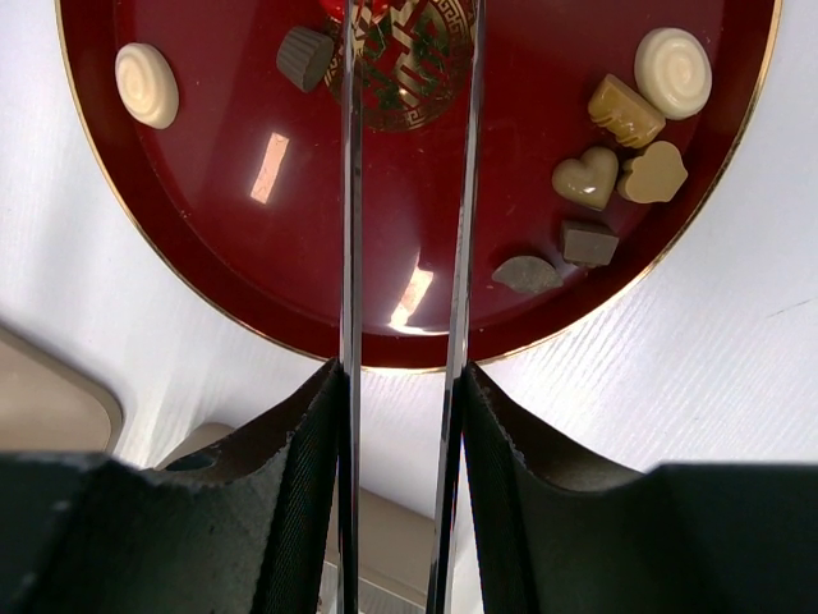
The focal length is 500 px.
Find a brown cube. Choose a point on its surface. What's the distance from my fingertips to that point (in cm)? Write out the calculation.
Where the fingertips would meet: at (401, 367), depth ≈ 14.9 cm
Brown cube: at (589, 243), depth ≈ 22.2 cm
Ahead = object depth - fingertip depth = 22.2 - 14.9 = 7.3 cm
Right of the fingertips ≈ 8.2 cm
Down from the fingertips ≈ -4.6 cm
Total distance = sqrt(ahead^2 + right^2 + down^2) = sqrt(7.3^2 + 8.2^2 + (-4.6)^2) = 11.9 cm
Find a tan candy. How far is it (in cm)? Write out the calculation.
Position in the image: (617, 109)
Edges: (595, 90), (653, 139)
Apparent span = sqrt((653 - 595)^2 + (139 - 90)^2) = 76 px
Real span ≈ 3.1 cm
Distance = focal length * real span / apparent span = 500 * 3.1 / 76 = 20.4 cm
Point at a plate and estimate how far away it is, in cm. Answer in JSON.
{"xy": [231, 191], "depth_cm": 25.9}
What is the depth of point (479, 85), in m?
0.224
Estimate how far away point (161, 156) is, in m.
0.258
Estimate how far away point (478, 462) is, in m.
0.097
